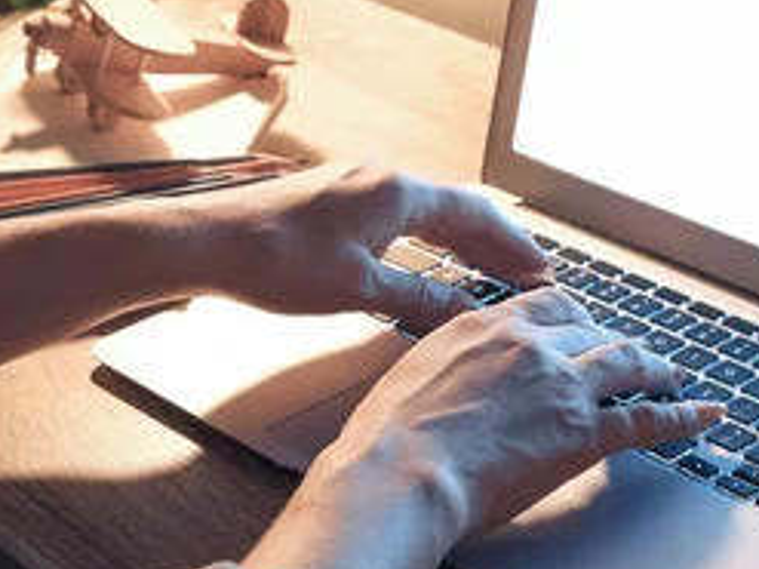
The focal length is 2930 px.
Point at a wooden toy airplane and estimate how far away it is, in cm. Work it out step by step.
Pixel: (142, 41)
Endpoints: (26, 29), (293, 53)
Size in pixels = sqrt((293 - 26)^2 + (53 - 29)^2) = 268 px
True size ≈ 13.2 cm
Depth = focal length * true size / size in pixels = 2930 * 13.2 / 268 = 144.3 cm
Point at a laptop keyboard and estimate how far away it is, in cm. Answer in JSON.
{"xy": [742, 370], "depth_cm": 125.8}
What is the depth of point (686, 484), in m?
1.174
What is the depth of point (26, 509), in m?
1.147
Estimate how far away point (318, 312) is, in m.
1.262
